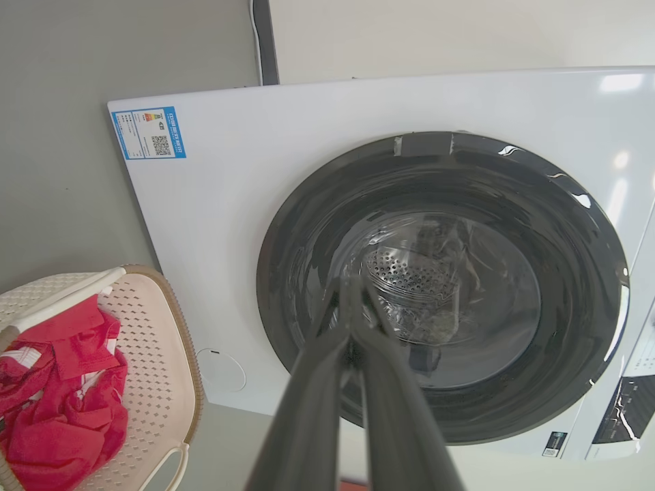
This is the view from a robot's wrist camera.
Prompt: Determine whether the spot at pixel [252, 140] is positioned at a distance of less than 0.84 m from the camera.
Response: yep

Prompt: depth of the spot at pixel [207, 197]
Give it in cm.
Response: It's about 53 cm away.

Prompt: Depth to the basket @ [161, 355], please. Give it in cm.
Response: It's 51 cm away.

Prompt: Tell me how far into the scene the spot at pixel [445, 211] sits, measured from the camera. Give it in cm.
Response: Around 44 cm.

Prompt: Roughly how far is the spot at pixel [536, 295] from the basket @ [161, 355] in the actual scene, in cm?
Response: About 55 cm, straight-line.

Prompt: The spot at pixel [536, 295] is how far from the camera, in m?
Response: Looks like 0.43 m.

